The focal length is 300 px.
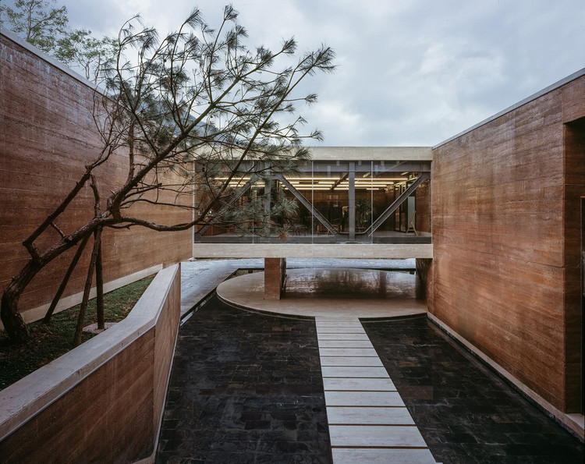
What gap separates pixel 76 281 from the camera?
5750 mm

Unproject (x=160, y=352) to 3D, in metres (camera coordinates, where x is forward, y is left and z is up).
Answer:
(4.75, 2.09, -1.91)

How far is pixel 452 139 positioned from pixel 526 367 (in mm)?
5775

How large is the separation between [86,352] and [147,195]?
5.81 metres

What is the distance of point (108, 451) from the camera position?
10.5ft

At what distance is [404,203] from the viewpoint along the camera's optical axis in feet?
32.9

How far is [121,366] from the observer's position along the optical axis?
3.46m

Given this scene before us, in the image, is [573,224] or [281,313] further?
[281,313]

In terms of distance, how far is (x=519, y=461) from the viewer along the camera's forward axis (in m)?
3.86

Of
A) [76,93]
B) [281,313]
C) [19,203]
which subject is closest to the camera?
[19,203]

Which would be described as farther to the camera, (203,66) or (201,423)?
(201,423)

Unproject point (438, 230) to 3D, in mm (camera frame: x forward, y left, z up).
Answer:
(9141, -4458, 48)

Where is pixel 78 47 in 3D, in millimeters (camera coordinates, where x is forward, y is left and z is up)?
(11625, 8300, 7166)

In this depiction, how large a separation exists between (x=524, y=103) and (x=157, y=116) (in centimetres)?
636

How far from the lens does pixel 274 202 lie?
483 centimetres

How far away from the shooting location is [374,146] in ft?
32.0

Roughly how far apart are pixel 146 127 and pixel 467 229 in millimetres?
7416

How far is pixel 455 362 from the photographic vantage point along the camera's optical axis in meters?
6.61

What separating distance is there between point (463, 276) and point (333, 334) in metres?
3.66

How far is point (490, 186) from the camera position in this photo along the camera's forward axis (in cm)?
651

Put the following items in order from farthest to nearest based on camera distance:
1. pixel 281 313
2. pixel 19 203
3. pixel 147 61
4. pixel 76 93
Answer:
1. pixel 281 313
2. pixel 76 93
3. pixel 19 203
4. pixel 147 61

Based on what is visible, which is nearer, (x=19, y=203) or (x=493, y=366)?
(x=19, y=203)

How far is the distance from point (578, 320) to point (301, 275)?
12115mm
